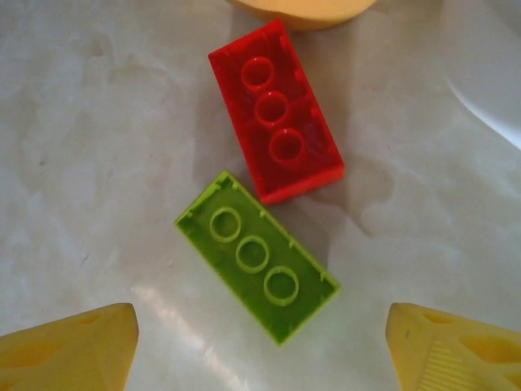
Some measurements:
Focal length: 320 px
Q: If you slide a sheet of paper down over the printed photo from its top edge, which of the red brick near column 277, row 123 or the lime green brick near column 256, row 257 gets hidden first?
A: the red brick
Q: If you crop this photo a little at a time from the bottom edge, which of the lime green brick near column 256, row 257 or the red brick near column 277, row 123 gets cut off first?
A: the lime green brick
